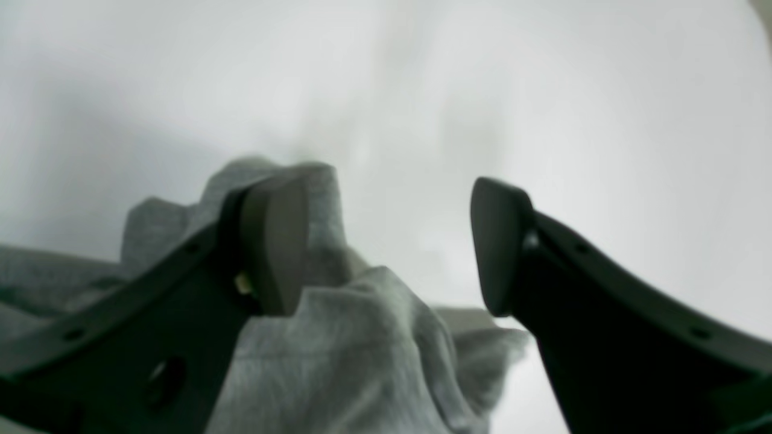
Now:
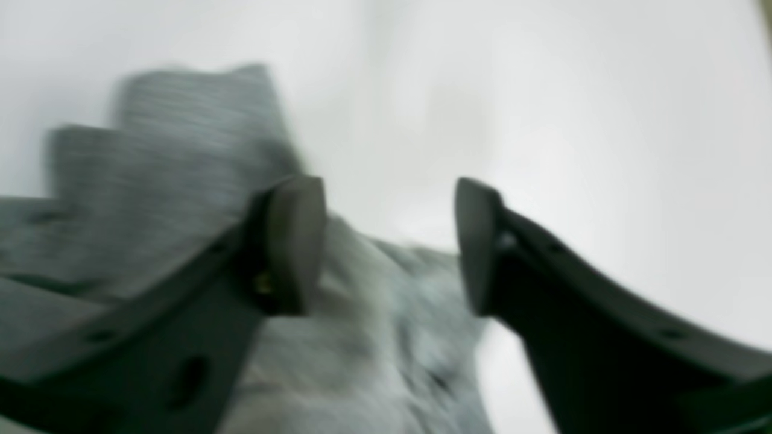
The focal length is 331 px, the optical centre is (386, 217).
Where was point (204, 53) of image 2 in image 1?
[265, 142]
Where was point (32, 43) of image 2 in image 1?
[117, 121]
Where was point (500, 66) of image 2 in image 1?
[527, 171]
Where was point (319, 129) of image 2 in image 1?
[359, 217]
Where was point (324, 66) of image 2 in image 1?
[369, 161]
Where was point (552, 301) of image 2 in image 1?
on the gripper
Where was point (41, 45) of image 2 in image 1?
[125, 124]
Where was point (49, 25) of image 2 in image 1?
[135, 107]
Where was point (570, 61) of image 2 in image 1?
[590, 171]
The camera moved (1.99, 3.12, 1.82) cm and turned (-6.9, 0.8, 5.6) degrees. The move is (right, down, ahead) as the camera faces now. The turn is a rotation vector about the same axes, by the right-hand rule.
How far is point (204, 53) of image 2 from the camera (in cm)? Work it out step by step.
In image 1: (265, 142)
Lens distortion: small
With the camera's turn undone = (265, 142) rotated by (6.9, -0.8, -5.6) degrees = (247, 111)
Disparity in y = 111 − 53 = 58 px
Pixels from centre = 111 − 217 = -106 px
Depth = (focal length × move down − pixels from centre × move ahead) / disparity = (331 × 3.12 − (-106) × 1.82) / 58 = (1032.72 − (-192.92)) / 58 = 1225.64 / 58 = 21.1 cm
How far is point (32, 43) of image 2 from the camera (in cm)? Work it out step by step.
In image 1: (117, 121)
Lens distortion: too large to triangulate
Depth ≈ 19.0 cm
